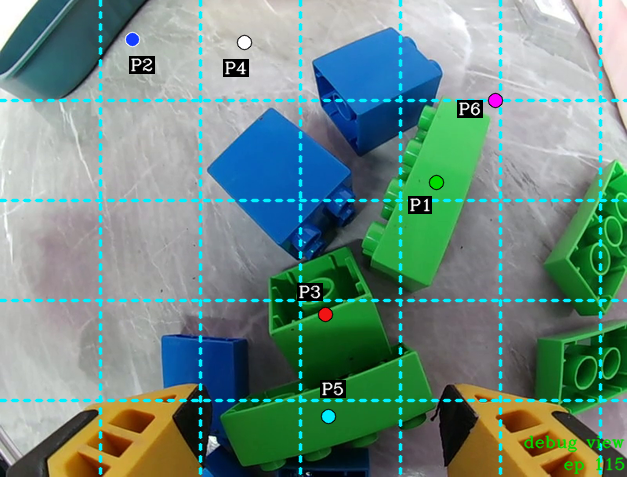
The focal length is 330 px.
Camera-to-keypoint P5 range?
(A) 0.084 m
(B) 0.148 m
(A) 0.084 m
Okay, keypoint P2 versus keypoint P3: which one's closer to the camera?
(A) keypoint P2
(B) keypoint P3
(B) keypoint P3
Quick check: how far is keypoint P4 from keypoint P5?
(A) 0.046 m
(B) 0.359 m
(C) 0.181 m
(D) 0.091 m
(C) 0.181 m
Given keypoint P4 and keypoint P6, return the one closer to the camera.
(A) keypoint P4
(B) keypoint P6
(B) keypoint P6
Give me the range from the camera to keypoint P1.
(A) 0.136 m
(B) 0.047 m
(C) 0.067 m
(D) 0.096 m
(D) 0.096 m
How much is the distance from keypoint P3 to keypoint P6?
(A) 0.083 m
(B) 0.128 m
(B) 0.128 m
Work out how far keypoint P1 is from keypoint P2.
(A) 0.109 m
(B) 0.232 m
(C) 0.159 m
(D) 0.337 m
(B) 0.232 m
